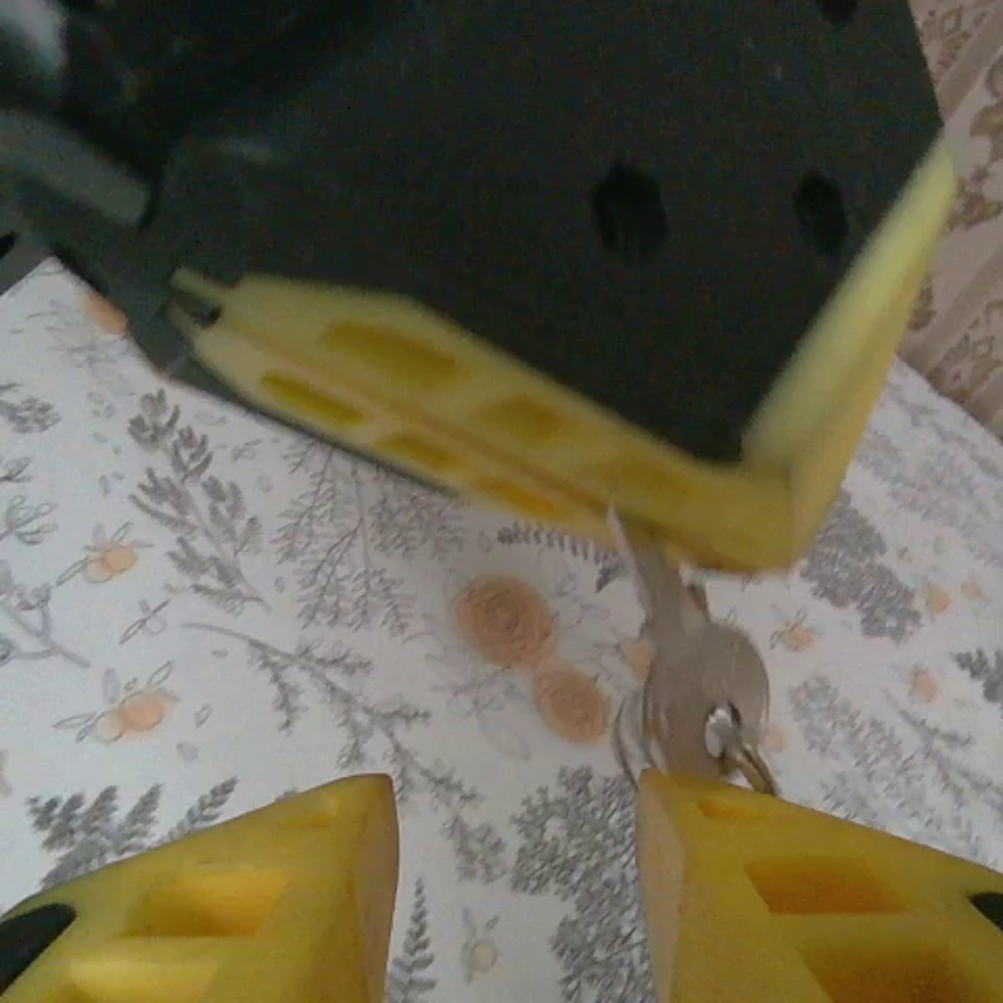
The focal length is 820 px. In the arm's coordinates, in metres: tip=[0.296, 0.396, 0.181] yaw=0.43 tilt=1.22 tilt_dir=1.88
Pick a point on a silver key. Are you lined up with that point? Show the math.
Silver key: at (707, 688)
Going straight down, the gripper lands at: (517, 811)
Offset right in the image ≈ 0.018 m
Offset up in the image ≈ 0.011 m
Image right, in the arm's axes = (cos(yaw), sin(yaw)) = (cos(0.43), sin(0.43)) = (0.909, 0.417)
Image up, in the arm's axes = (-sin(yaw), cos(yaw)) = (-0.417, 0.909)
Move = offset right × image right + offset up × image up = 0.018 × (0.909, 0.417) + 0.011 × (-0.417, 0.909) = (0.012, 0.018) m
New position = tip + move = (0.296, 0.396) + (0.012, 0.018) = (0.308, 0.414) m
Length of the move = √(0.012² + 0.018²) = 0.022 m
Lined up (within 0.02 m)? 0.022 ≥ 0.02, so no
